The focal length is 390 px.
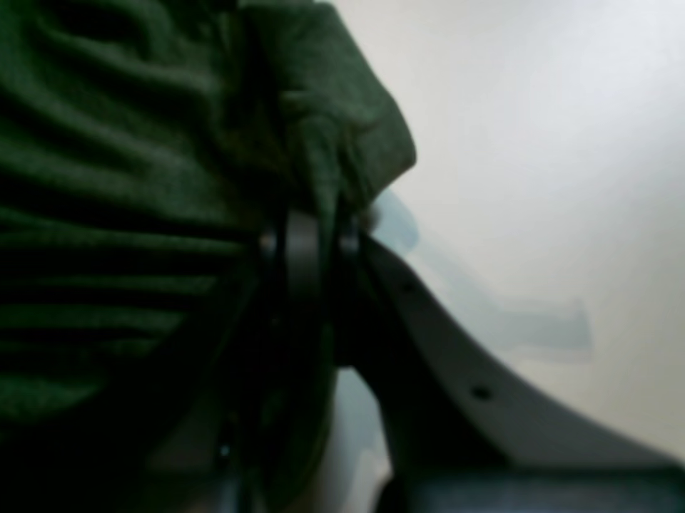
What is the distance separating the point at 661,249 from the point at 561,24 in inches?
3.26

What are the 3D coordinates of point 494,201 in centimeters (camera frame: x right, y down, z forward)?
(5.0, -1.8, 13.2)

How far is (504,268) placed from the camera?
127 millimetres

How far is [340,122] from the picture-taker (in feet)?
0.336

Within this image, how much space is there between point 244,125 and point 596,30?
124mm

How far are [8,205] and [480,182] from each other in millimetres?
151

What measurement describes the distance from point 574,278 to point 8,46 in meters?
0.195

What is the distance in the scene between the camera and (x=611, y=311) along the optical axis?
0.122m

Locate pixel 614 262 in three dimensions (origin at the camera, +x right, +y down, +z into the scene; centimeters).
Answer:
(8.3, 0.2, 12.3)

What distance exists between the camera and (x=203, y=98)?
0.118 meters

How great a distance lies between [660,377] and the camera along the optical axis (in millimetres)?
117

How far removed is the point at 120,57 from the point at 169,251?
65 millimetres

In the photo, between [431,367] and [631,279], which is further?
[631,279]

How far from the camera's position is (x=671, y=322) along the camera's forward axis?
0.391ft

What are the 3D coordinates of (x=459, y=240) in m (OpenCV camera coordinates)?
(0.038, -0.005, 0.130)

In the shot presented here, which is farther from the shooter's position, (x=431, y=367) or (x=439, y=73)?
(x=439, y=73)

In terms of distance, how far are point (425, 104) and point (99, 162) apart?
11.0 centimetres

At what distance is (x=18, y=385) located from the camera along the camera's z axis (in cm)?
10.8

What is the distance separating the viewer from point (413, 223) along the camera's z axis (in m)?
0.133

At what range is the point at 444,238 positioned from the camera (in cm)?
13.1
